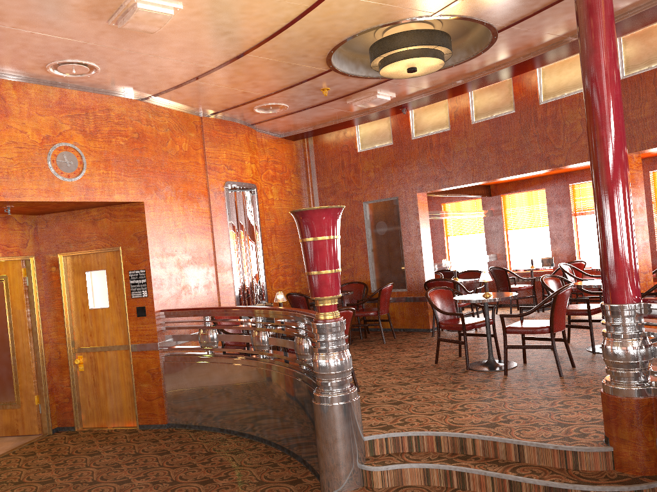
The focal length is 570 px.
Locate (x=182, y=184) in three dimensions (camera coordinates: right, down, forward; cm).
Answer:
(-171, -81, 667)

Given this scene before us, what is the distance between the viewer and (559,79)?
668 centimetres

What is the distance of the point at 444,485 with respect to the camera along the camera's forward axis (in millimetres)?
3685

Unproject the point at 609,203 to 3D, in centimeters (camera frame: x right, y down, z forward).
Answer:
(164, -30, 333)

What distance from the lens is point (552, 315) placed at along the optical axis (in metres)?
5.13

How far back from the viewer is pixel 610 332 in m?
3.37

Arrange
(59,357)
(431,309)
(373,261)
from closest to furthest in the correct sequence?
(59,357)
(431,309)
(373,261)

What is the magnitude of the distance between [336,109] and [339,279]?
429 centimetres

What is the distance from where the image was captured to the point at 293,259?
29.0 feet

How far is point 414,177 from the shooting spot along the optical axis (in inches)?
329

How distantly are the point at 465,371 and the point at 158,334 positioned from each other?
324cm

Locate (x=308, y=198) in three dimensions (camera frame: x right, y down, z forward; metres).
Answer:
(-0.34, -0.92, 9.44)

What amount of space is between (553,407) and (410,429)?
3.63 feet

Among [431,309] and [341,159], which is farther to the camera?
[341,159]

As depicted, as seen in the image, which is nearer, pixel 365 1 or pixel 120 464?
pixel 365 1

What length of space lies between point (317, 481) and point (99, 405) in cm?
324

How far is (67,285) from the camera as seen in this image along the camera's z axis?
6.42m

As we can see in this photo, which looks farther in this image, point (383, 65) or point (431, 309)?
point (431, 309)

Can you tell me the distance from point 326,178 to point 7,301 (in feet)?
16.3

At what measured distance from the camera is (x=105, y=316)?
20.8 ft

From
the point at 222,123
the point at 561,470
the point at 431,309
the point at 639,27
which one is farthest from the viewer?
the point at 431,309

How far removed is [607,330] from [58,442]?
543cm

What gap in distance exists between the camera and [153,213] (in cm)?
620
